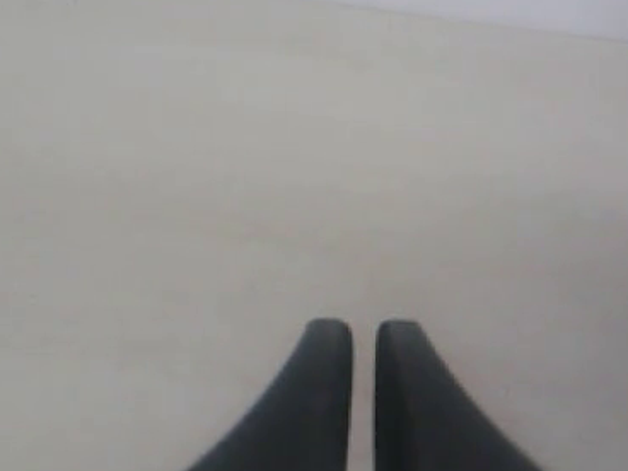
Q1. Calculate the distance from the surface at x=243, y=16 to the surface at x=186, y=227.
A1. The distance of the surface at x=243, y=16 from the surface at x=186, y=227 is about 0.251 m.

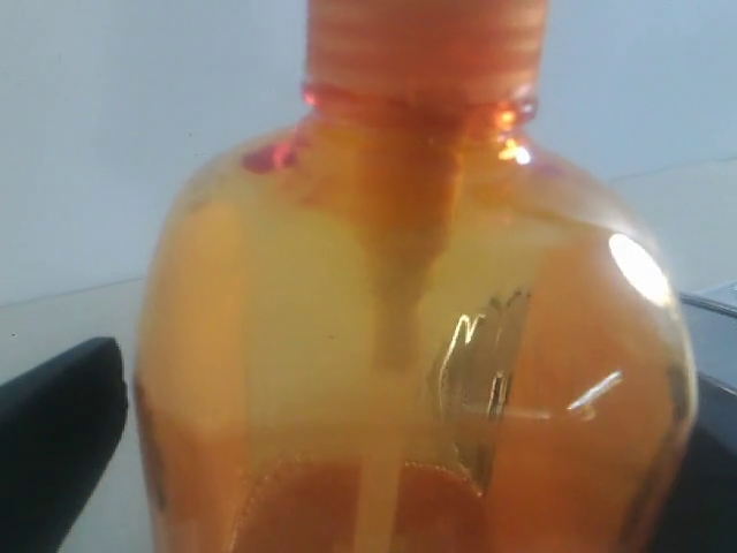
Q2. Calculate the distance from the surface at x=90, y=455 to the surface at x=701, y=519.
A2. The distance of the surface at x=90, y=455 from the surface at x=701, y=519 is about 0.103 m.

